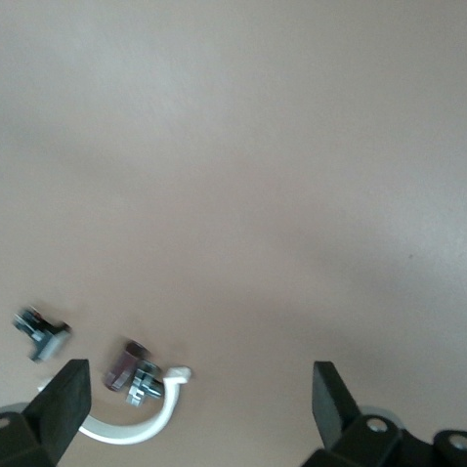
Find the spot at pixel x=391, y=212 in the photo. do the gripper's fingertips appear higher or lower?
lower
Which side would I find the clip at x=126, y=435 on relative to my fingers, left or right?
left
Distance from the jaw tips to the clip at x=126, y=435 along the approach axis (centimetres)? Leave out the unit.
32.1
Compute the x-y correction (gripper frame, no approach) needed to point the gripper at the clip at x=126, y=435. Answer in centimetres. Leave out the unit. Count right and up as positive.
(-12.2, -23.1)
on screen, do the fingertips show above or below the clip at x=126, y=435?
above
